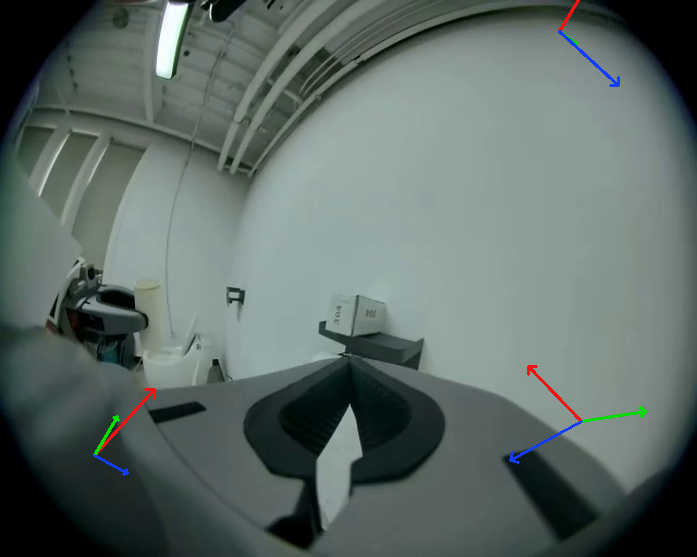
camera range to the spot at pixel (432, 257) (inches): 10.8
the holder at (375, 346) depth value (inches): 8.8
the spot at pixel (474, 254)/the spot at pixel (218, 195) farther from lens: spot at pixel (218, 195)
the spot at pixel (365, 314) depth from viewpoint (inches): 10.0
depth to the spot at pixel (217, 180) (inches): 66.5
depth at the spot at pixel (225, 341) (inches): 54.8
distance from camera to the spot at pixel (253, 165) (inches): 72.1
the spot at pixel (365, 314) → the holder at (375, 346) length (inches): 2.1
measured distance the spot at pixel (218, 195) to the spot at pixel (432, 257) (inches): 103.1
